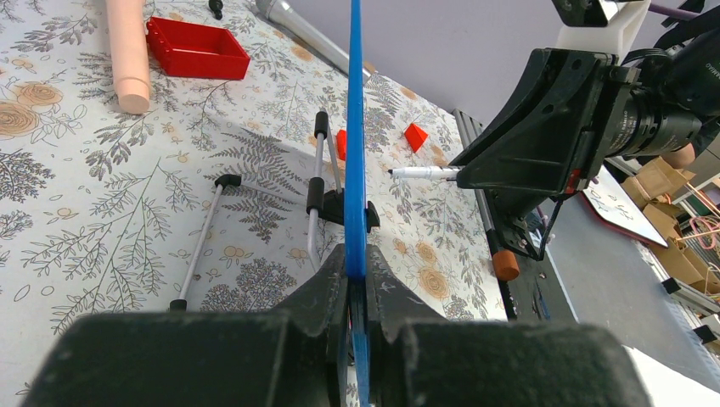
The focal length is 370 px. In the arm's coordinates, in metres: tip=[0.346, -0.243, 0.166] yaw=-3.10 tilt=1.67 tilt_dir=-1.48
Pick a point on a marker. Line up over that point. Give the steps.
Marker: at (428, 173)
Where the gripper would land: (249, 385)
Gap right in the picture ~ 0.067 m
Gap up in the picture ~ 0.114 m
Picture right, in the arm's axes = (cos(yaw), sin(yaw)) = (cos(-3.10), sin(-3.10)) = (-0.999, -0.042)
Picture up, in the arm's axes = (-sin(yaw), cos(yaw)) = (0.042, -0.999)
Move = gap right * picture right + gap up * picture up = 0.067 * (-0.999, -0.042) + 0.114 * (0.042, -0.999) = (-0.062, -0.117) m
New position = tip + move = (0.346, -0.243) + (-0.062, -0.117) = (0.284, -0.360) m
Distance to move = sqrt((-0.062)**2 + (-0.117)**2) = 0.132 m
Lined up already (within 0.02 m)? 0.132 >= 0.02, so no
